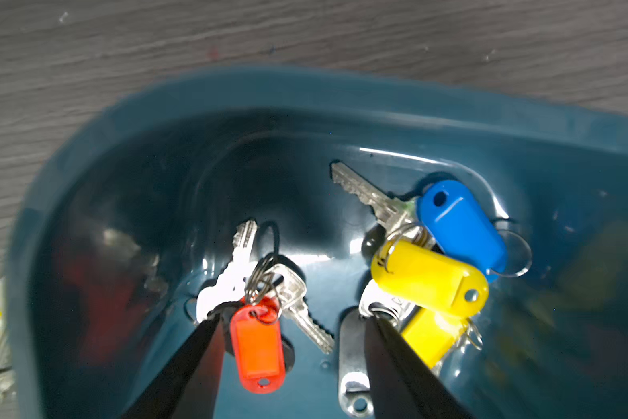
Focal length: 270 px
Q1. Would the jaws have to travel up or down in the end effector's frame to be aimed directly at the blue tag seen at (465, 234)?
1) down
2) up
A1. 2

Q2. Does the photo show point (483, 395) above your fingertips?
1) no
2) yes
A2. 1

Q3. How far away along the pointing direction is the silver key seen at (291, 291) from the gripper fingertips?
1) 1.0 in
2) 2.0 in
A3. 1

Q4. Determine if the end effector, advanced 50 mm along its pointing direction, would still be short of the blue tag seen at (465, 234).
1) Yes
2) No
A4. 2

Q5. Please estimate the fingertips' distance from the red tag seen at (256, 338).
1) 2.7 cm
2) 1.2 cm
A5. 1

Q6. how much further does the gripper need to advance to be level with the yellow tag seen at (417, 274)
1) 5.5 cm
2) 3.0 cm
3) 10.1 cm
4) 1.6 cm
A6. 4

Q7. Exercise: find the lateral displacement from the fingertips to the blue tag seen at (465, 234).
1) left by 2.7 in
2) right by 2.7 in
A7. 2

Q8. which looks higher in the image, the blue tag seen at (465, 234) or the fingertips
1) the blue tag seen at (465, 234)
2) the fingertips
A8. 1

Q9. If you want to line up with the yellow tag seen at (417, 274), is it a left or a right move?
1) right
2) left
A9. 1

